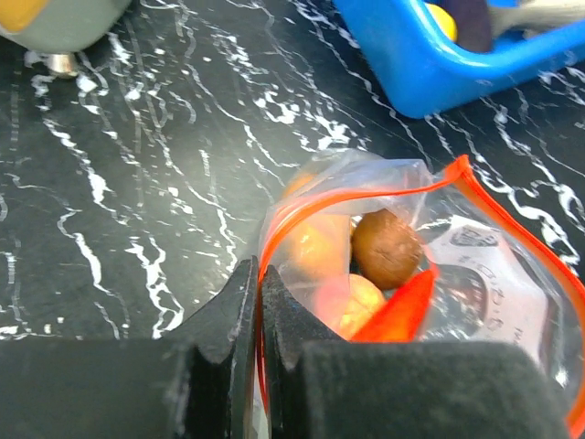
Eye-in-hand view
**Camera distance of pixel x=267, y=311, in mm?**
Around 98 mm.

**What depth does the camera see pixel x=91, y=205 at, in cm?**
Around 33.7 cm.

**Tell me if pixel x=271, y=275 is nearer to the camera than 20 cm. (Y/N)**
Y.

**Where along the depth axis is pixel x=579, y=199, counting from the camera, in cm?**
Around 40.9 cm.

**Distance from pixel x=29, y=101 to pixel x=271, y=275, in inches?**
Around 14.1 in.

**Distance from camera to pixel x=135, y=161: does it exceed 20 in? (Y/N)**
N.

